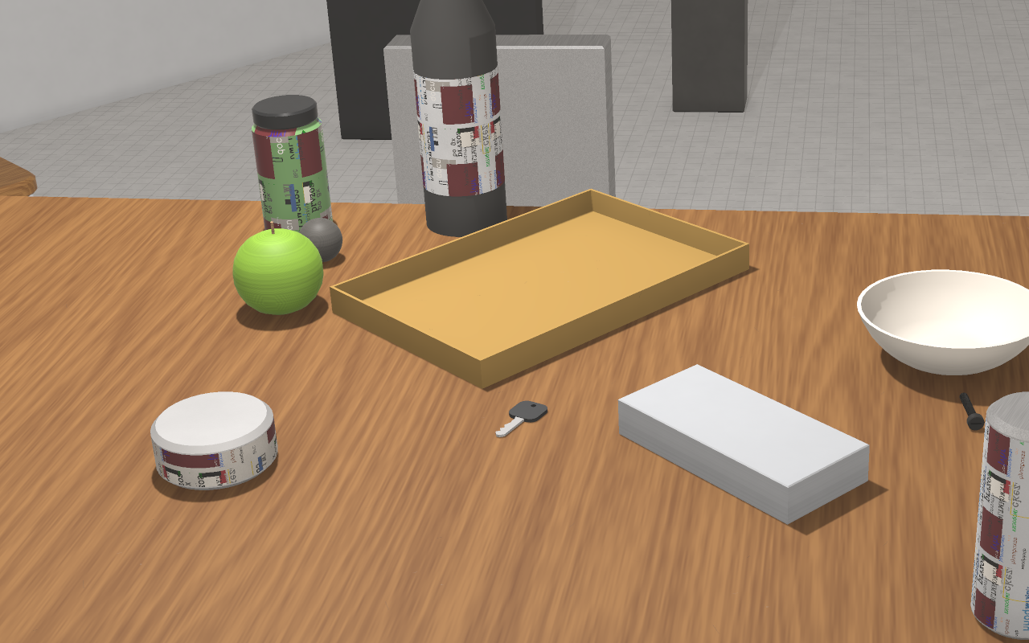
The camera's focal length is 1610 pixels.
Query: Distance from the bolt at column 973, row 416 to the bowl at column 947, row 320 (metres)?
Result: 0.16 m
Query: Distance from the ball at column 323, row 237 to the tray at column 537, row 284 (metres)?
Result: 0.20 m
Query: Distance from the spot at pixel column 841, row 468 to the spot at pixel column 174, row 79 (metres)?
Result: 3.82 m
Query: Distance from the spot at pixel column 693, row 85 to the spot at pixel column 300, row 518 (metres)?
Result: 3.17 m
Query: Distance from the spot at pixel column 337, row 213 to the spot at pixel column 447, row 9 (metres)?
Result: 0.25 m
